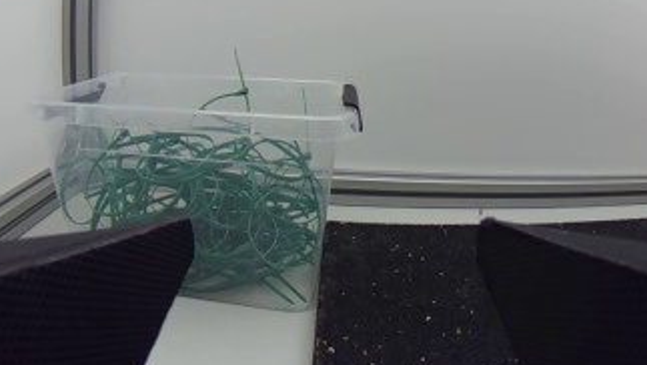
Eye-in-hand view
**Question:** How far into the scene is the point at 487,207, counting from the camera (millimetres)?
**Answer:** 605

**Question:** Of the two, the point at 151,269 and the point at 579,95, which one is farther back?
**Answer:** point at 579,95

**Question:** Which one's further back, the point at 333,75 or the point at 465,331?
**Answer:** point at 333,75

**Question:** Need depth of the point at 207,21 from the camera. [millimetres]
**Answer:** 583

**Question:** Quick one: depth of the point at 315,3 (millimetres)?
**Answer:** 570

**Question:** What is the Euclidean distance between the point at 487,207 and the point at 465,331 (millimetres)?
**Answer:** 300

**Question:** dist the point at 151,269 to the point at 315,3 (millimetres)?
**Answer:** 547

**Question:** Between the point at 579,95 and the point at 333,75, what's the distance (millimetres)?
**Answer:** 375

